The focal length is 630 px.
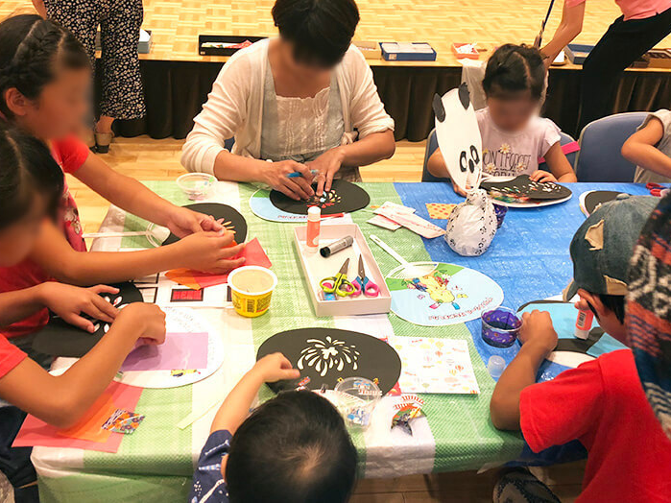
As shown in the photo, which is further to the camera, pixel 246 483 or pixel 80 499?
pixel 80 499

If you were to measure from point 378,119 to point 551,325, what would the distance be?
1183mm

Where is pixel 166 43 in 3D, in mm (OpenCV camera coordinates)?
(-1093, -1344, 4041)

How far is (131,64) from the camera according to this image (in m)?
3.63

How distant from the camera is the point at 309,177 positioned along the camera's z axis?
77.2 inches

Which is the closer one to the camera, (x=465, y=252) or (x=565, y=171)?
(x=465, y=252)

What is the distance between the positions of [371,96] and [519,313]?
3.59 feet

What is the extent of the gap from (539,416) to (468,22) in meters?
4.64

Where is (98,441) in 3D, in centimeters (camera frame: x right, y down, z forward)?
(-42, 33, 110)

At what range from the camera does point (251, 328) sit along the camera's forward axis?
4.57 ft

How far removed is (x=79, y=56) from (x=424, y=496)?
1.58 m

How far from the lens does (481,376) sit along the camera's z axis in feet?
4.33

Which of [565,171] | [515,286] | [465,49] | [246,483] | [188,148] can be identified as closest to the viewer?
[246,483]

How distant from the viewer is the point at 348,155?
7.15ft

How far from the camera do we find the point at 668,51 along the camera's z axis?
174 inches

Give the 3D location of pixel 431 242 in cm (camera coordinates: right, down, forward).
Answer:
(27, -3, 180)

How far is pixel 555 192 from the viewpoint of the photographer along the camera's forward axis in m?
2.09

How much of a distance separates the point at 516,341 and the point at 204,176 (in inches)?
42.5

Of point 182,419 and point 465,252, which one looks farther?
point 465,252

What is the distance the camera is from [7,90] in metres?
1.48

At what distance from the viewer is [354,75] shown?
2.23 m

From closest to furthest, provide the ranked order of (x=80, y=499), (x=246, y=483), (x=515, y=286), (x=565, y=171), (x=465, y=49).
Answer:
(x=246, y=483)
(x=80, y=499)
(x=515, y=286)
(x=565, y=171)
(x=465, y=49)

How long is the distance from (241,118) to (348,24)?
0.53 metres
